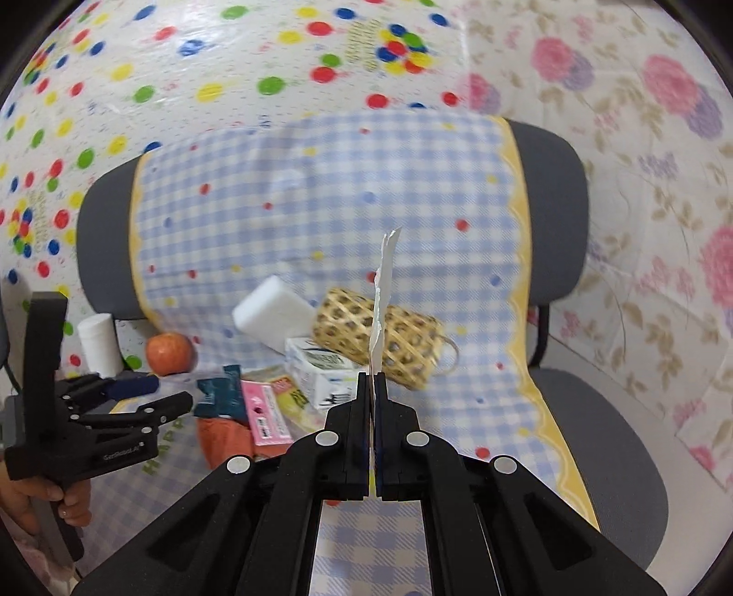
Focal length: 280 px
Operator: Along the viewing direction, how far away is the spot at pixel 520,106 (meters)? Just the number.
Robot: 0.411
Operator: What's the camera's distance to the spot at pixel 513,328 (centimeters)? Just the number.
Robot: 35.9
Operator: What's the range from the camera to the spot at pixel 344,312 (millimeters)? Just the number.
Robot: 292
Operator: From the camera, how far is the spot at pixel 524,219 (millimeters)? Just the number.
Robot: 314
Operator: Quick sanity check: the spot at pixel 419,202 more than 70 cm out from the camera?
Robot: no
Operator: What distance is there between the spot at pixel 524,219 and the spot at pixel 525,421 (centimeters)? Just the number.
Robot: 24.9
